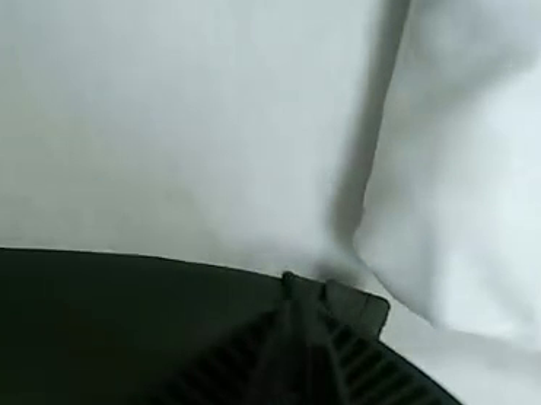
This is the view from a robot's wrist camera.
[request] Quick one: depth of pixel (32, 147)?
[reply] Its depth is about 19.4 cm.
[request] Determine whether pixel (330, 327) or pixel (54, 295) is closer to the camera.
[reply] Closer: pixel (330, 327)
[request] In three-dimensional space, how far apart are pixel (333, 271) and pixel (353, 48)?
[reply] Around 6.4 cm.
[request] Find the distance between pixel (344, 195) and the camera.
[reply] Depth: 18.8 cm.
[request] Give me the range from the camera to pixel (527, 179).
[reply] Pixel (527, 179) sits about 16.7 cm away.
